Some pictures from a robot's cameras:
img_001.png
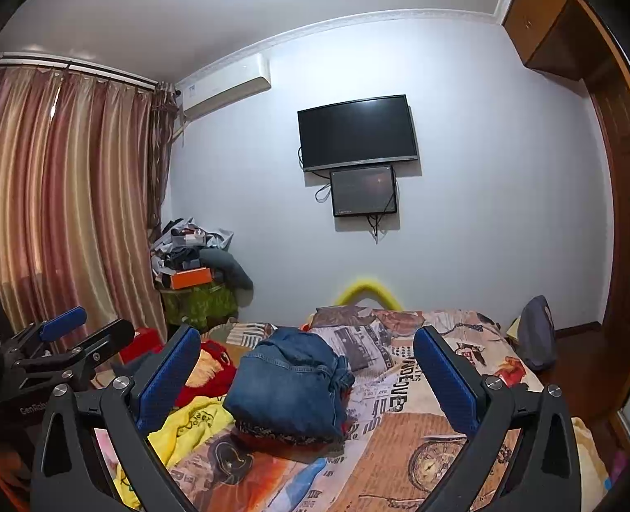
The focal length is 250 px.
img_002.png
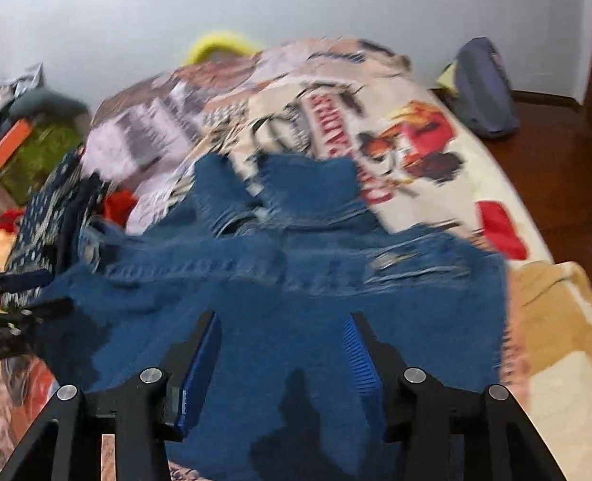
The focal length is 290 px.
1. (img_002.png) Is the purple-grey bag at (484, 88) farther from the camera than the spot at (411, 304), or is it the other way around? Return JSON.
{"value": "purple-grey bag at (484, 88)"}
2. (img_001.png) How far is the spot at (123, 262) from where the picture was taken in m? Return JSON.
{"value_m": 1.38}
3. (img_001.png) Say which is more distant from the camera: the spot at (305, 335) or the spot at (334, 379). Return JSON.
{"value": "spot at (305, 335)"}
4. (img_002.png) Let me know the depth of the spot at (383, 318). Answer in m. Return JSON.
{"value_m": 0.21}
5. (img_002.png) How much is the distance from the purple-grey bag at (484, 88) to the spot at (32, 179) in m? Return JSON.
{"value_m": 2.22}
